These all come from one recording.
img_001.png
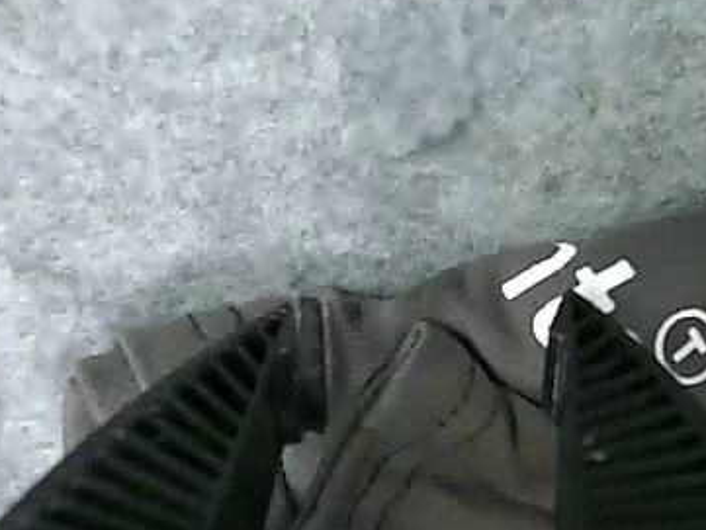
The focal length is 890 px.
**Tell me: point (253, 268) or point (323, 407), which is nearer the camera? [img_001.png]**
point (323, 407)

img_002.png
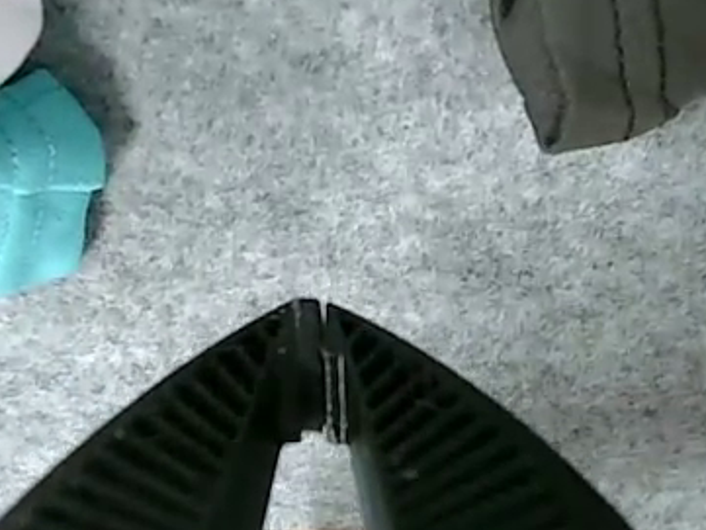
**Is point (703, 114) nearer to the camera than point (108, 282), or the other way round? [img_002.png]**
point (703, 114)

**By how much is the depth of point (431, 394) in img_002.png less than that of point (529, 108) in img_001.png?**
1.5 inches

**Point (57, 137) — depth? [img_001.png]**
approximately 5.8 inches

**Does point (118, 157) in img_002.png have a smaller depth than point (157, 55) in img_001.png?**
no

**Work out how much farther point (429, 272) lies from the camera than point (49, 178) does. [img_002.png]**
approximately 1.3 inches

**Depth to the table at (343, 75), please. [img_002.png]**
approximately 6.1 inches

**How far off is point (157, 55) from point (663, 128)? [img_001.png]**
approximately 3.4 inches

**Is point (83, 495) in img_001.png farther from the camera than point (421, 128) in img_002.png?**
no

